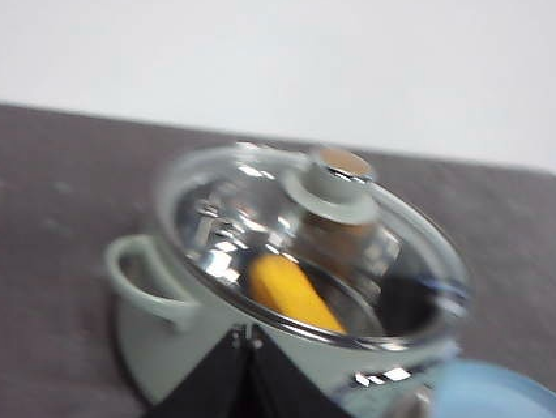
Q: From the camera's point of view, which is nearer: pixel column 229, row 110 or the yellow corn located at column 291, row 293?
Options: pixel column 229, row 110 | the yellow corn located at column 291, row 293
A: the yellow corn located at column 291, row 293
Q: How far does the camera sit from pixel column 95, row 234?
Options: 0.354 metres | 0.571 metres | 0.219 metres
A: 0.571 metres
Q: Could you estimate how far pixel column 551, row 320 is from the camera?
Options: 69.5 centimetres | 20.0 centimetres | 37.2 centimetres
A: 69.5 centimetres
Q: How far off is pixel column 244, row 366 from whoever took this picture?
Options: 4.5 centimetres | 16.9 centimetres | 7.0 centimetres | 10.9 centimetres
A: 10.9 centimetres
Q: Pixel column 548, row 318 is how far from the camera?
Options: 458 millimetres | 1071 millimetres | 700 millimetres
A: 700 millimetres
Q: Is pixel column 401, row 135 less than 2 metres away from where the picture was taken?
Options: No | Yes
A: Yes
